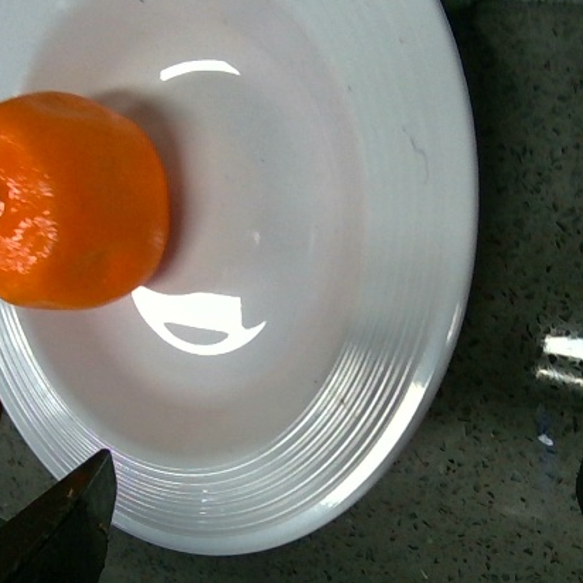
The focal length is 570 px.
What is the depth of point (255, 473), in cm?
17.3
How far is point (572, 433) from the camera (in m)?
0.15
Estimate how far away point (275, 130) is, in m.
0.18
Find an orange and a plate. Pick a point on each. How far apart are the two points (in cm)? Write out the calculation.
Orange: at (53, 188), depth: about 16.2 cm
Plate: at (261, 381), depth: about 19.2 cm
Gap in the image plane: about 8.2 cm
Depth gap = 19.2 - 16.2 = 3.0 cm
Total distance = sqrt(gap in the image plane^2 + depth gap^2) = sqrt(8.2^2 + 3.0^2) = 8.7 cm
